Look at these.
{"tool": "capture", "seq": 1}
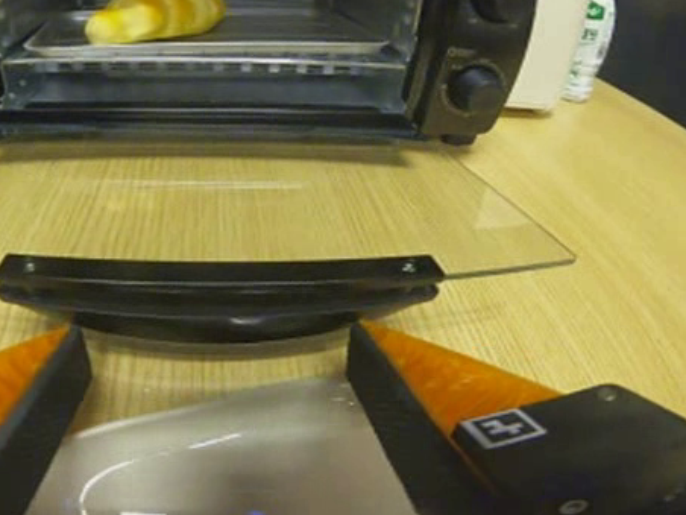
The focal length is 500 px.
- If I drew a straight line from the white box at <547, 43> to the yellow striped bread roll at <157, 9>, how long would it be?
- 314 mm
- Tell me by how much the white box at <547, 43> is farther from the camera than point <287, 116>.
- 77 mm
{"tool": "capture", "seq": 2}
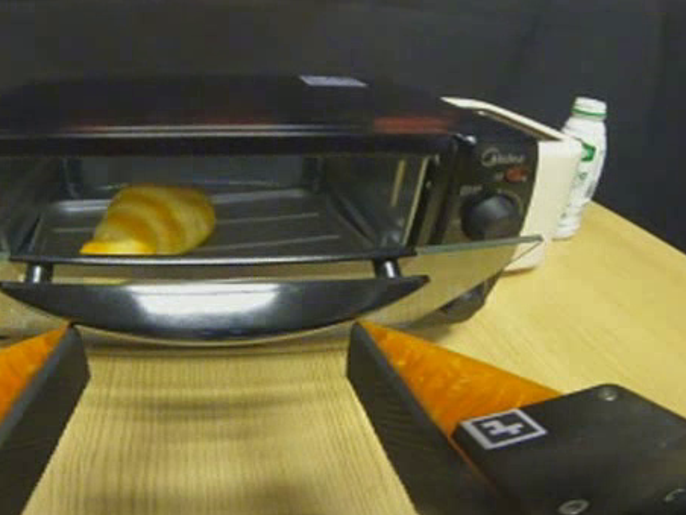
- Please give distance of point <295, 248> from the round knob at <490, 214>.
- 144 mm
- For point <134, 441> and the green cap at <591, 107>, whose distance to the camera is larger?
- the green cap at <591, 107>
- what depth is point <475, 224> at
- 271 mm
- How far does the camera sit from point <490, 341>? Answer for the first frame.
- 202 mm
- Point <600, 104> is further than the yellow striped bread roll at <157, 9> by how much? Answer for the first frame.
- 266 mm
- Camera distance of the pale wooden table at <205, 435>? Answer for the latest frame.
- 253 mm
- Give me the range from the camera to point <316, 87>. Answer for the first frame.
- 285 mm
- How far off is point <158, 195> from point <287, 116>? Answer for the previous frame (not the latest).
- 100 mm
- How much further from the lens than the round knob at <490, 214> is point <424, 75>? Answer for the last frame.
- 538 mm
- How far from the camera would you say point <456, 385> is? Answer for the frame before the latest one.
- 119 mm
